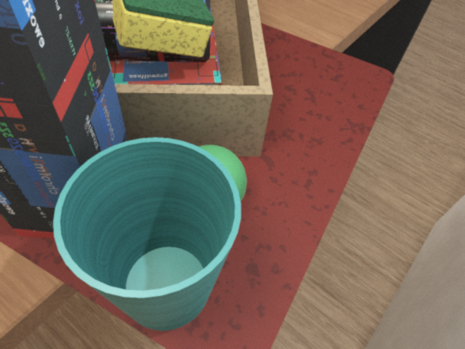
The spot at pixel (99, 150) appears at a camera distance of 23.6 centimeters.
Judging by eye, the spot at pixel (441, 236) is 89.7 centimeters from the camera.
Between the spot at pixel (429, 184) and the cup at pixel (150, 227), the more distant from the lens is the spot at pixel (429, 184).
The distance from the camera to the spot at pixel (249, 83) minus the distance to the spot at pixel (40, 121) comes out to 17.0 centimeters.
From the lens, the spot at pixel (344, 72) is about 42.8 centimeters away.
In camera coordinates, the spot at pixel (158, 241) has a depth of 27.8 centimeters.
